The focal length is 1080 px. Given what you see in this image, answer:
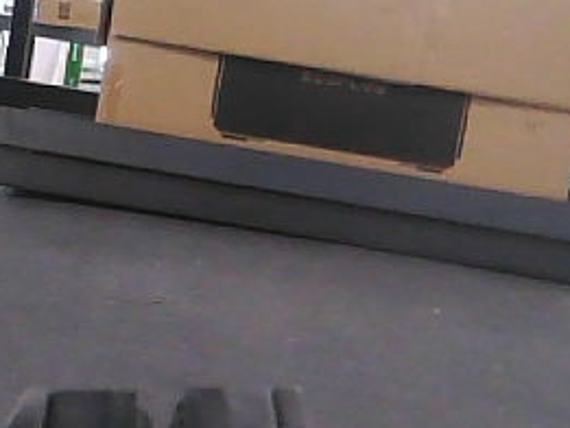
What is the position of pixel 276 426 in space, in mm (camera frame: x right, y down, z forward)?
(-1, 21, 106)

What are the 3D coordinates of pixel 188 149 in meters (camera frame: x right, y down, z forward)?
(-0.090, -0.061, 1.011)

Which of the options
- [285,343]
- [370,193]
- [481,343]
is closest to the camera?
[285,343]

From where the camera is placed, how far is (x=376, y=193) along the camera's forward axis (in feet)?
3.385

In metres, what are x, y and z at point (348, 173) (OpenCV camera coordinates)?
(0.059, -0.038, 1.025)

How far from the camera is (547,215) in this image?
104.2 centimetres

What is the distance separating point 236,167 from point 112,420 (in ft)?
3.013

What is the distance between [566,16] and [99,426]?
1.004 meters

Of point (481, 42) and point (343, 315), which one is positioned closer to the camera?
point (343, 315)

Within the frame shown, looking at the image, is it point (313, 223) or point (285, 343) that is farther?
point (313, 223)

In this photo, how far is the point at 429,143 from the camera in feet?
3.459

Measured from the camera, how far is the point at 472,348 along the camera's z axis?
820 mm

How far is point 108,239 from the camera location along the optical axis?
921 millimetres

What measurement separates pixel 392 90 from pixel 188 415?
0.955m

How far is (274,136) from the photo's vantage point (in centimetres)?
104.3

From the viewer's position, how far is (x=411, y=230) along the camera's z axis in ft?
3.437

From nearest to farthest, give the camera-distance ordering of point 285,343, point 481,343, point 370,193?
point 285,343, point 481,343, point 370,193

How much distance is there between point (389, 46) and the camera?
3.397ft

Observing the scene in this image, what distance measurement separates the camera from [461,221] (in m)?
1.044

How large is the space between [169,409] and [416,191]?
484 millimetres

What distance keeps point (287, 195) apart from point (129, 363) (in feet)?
1.302

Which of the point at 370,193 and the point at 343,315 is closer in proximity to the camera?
the point at 343,315

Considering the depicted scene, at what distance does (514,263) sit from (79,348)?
51.8cm
